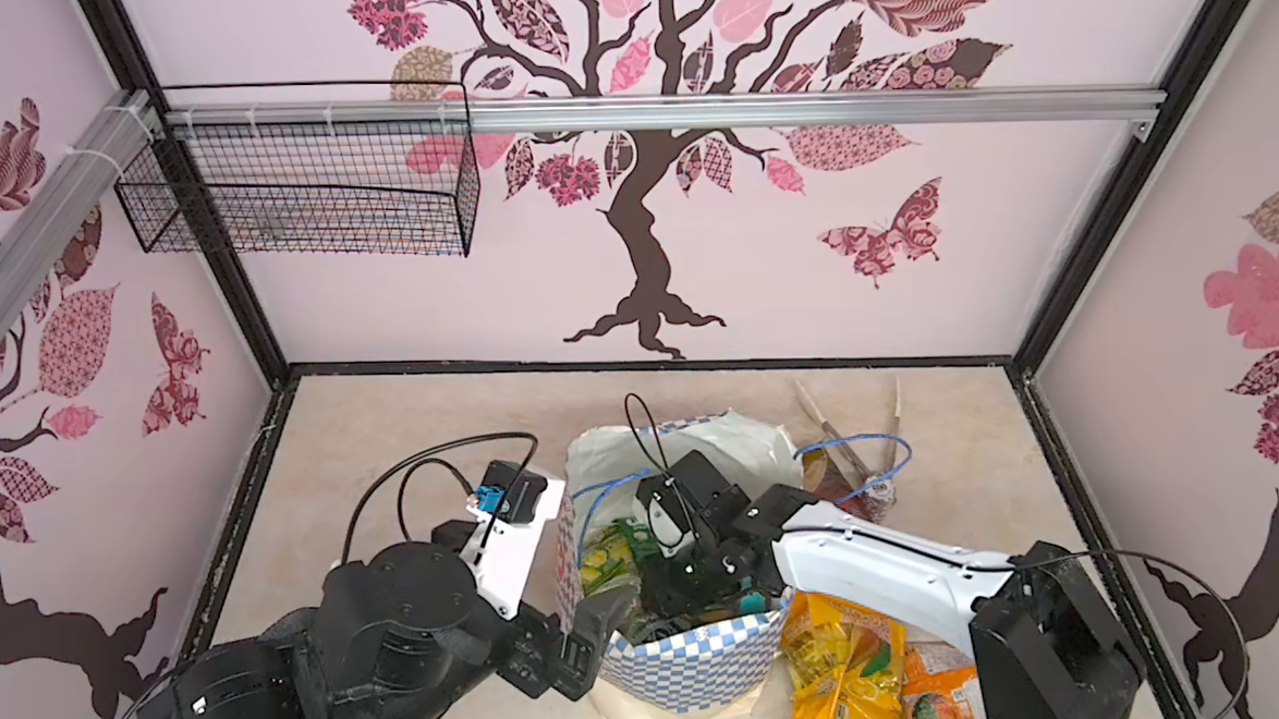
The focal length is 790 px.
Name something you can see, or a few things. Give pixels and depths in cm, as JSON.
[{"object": "black wire mesh basket", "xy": [321, 161], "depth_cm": 95.7}]
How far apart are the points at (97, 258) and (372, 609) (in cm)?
71.6
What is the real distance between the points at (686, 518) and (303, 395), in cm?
76.1
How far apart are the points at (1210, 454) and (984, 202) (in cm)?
44.3
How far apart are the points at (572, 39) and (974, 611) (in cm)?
73.9
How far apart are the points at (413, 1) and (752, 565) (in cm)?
70.2
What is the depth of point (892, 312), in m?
1.22
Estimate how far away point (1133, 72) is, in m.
0.94
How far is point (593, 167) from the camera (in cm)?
103.1
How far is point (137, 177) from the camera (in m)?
0.87
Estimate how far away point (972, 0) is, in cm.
86.4
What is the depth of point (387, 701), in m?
0.41
